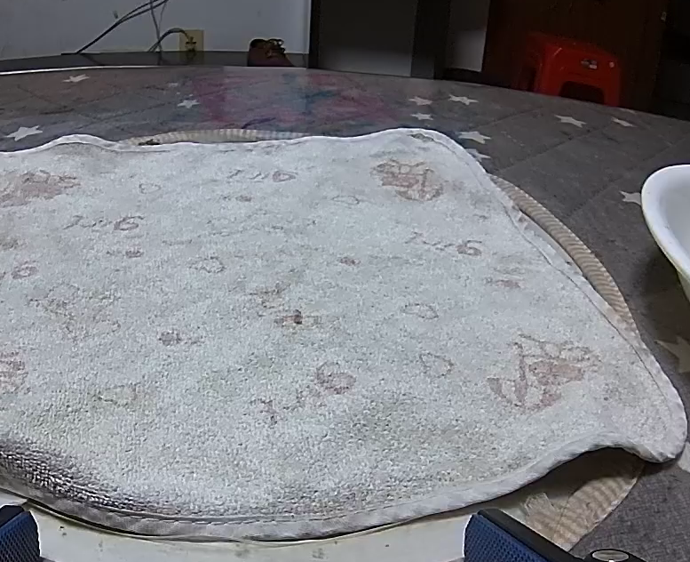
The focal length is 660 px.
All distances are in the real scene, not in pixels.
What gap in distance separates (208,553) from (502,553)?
0.071 metres

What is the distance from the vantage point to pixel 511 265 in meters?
0.291

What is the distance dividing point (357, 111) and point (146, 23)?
194.8 cm

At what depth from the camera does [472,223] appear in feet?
1.057

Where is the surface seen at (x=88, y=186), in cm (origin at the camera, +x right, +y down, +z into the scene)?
(-13.2, -5.2, 32.6)

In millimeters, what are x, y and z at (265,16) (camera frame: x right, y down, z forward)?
(-246, -913, 2151)

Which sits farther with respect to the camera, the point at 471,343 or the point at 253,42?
the point at 253,42

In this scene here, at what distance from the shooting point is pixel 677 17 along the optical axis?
360.4cm

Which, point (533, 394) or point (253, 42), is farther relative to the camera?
point (253, 42)

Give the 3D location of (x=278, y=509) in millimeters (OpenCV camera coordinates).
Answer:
(-16, 58, 161)

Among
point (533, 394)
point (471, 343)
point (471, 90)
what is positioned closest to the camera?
point (533, 394)

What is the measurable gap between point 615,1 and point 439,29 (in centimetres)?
77.6

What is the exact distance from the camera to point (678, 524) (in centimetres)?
16.7

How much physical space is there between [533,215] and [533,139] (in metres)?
0.135

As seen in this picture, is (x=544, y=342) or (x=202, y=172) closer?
(x=544, y=342)

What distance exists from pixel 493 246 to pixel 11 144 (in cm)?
29.2

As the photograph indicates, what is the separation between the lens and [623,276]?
0.293 metres

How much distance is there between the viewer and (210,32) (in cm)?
215.7

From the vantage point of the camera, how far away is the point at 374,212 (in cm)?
32.3

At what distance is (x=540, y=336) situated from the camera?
9.68 inches

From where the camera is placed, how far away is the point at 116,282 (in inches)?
9.85

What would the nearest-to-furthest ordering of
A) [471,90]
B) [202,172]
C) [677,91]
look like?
[202,172] → [471,90] → [677,91]

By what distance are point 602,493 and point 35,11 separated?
2379 millimetres
